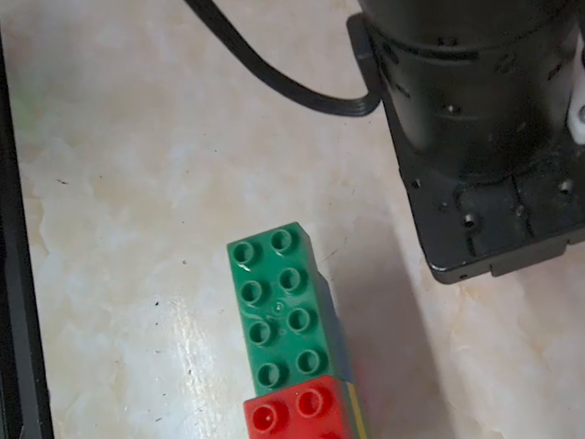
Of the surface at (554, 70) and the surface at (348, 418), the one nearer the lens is the surface at (554, 70).
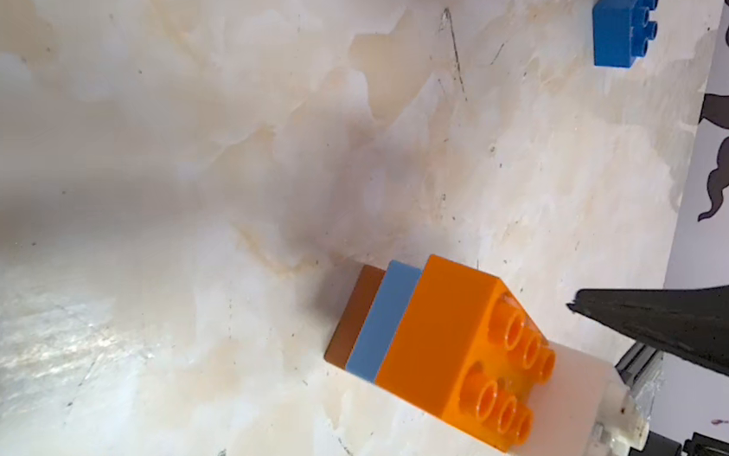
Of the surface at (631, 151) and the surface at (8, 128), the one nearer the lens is the surface at (8, 128).
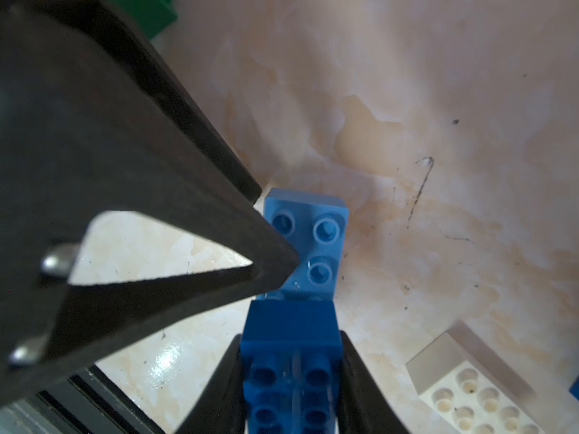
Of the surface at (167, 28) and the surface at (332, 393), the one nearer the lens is the surface at (332, 393).
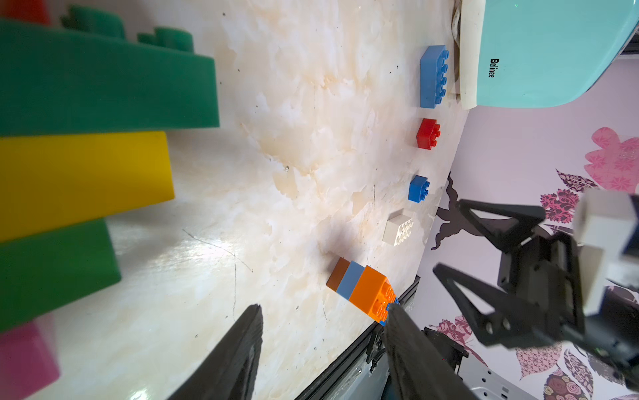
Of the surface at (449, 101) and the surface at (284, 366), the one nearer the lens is the surface at (284, 366).
